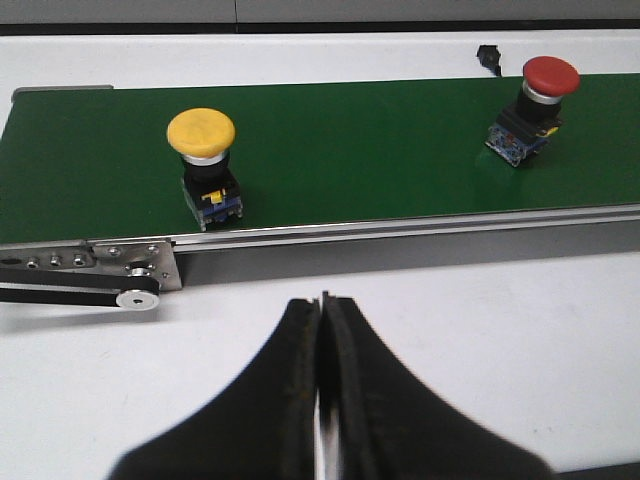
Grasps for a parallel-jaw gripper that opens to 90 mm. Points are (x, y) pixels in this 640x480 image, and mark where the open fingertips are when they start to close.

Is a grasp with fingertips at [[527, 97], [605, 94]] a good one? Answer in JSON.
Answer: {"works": false, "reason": "finger_hits_object"}

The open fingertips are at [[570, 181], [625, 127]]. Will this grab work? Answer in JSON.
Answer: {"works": false, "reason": "misses"}

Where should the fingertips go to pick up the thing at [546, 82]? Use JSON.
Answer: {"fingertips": [[495, 90], [575, 122]]}

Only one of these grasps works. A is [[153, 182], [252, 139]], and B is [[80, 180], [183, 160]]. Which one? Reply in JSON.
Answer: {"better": "A", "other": "finger_hits_object"}

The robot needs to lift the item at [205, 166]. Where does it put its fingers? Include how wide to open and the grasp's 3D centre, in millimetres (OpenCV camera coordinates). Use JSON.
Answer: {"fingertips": [[156, 170], [254, 155]], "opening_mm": 60, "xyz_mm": [-71, -34, 306]}

